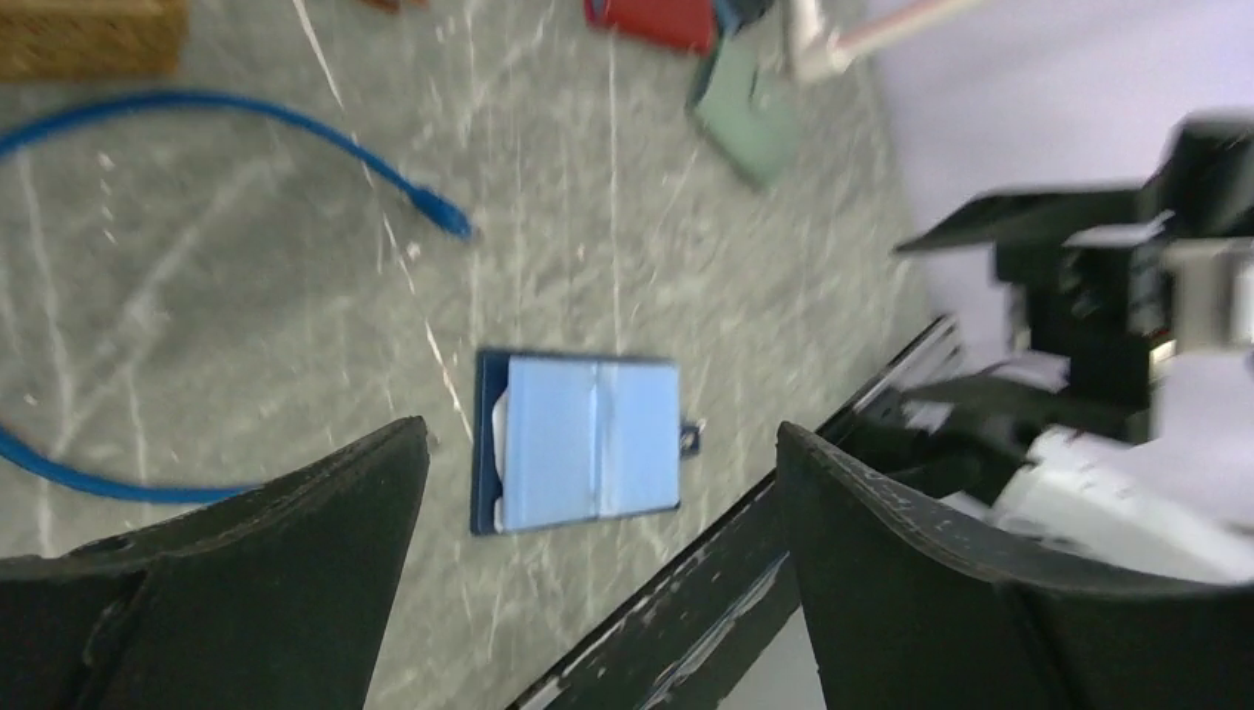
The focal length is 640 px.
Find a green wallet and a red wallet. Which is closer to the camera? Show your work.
Green wallet: pixel (743, 110), depth ≈ 49.6 cm
Red wallet: pixel (685, 28), depth ≈ 45.0 cm
Depths: 45.0 < 49.6
Closer to the camera: red wallet
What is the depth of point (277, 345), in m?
0.289
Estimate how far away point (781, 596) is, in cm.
52.9
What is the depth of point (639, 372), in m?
0.412
